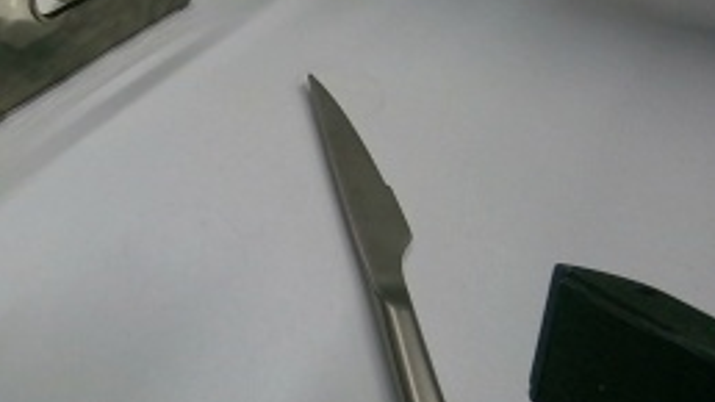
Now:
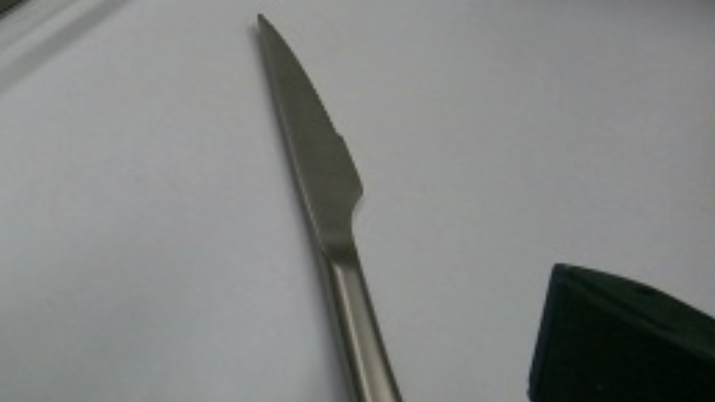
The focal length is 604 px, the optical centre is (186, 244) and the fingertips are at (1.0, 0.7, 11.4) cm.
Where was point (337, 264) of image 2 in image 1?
[390, 304]
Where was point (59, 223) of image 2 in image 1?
[128, 258]
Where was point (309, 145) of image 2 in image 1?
[359, 195]
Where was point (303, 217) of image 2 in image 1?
[356, 259]
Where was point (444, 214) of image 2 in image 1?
[490, 260]
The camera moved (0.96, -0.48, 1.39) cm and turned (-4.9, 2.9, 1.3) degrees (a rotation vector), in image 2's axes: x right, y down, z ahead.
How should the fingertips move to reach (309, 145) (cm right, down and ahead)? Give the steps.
Same point in image 1: (359, 195)
Lens distortion: small, but there's too little parallax to triangulate reliably
Depth by eye ~ 20.0 cm
Right of the camera = (x - centre x) * depth / focal length = (309 - 186) * 20.0 / 604 = 4.1 cm
Down from the camera = (y - centre y) * depth / focal length = (145 - 244) * 20.0 / 604 = -3.3 cm
Offset = (right, down, depth) - fingertips = (4.1, -3.3, 20.0) - (1.0, 0.7, 11.4) = (3.1, -4.0, 8.6) cm
Between the fingers? no
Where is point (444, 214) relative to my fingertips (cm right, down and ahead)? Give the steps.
Same point in image 1: (490, 260)
Lens distortion: small
Without the rotation = (490, 260) rotated by (4.9, -2.9, -1.3) degrees = (453, 202)
Disparity in y = 202 - 214 = -12 px
Pixels from centre = 202 - 244 = -42 px
Depth = (focal length * move down - pixels from centre * move ahead) / disparity = (604 * (-0.48) - (-42) * 1.39) / (-12) = (-289.92 - (-58.38)) / (-12) = -231.54 / (-12) = 19.3 cm
Right of the camera = (x - centre x) * depth / focal length = (444 - 186) * 19.3 / 604 = 8.2 cm
Down from the camera = (y - centre y) * depth / focal length = (214 - 244) * 19.3 / 604 = -1.0 cm
Offset = (right, down, depth) - fingertips = (8.2, -1.0, 19.3) - (1.0, 0.7, 11.4) = (7.2, -1.7, 7.9) cm
Between the fingers? no
